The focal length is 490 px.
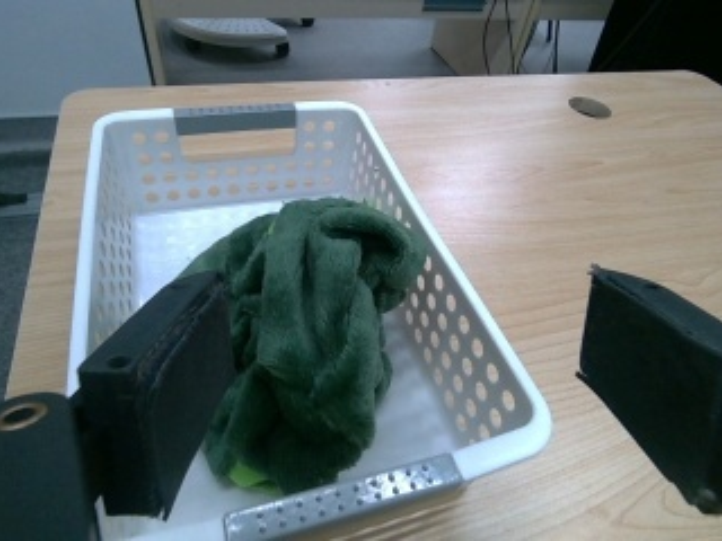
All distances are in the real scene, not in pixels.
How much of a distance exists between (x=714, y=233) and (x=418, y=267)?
32.7 cm

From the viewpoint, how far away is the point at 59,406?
0.201 feet

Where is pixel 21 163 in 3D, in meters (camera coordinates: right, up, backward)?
(-0.897, 0.283, -1.276)

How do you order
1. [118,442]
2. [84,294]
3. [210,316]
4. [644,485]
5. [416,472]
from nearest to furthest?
[118,442] < [210,316] < [416,472] < [84,294] < [644,485]

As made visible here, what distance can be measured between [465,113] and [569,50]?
5.499 ft

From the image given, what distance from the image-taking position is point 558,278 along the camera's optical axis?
0.35 meters

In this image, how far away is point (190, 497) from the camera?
22.2 centimetres

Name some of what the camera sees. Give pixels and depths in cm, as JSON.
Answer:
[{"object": "white perforated basket", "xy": [465, 339], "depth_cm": 23.4}, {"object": "green cloth", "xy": [314, 327], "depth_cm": 19.7}]

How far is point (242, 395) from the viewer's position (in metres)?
0.20

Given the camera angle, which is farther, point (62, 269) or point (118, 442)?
point (62, 269)

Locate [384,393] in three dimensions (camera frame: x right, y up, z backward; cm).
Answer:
(1.2, -6.5, -26.0)

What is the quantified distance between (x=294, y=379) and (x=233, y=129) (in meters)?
0.20

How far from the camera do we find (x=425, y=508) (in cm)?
23.3

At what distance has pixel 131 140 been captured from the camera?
0.31m

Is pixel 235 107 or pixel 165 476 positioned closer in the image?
pixel 165 476

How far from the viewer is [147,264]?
1.034ft

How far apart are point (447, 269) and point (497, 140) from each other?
28.4 cm

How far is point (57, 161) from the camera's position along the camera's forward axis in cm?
38.1
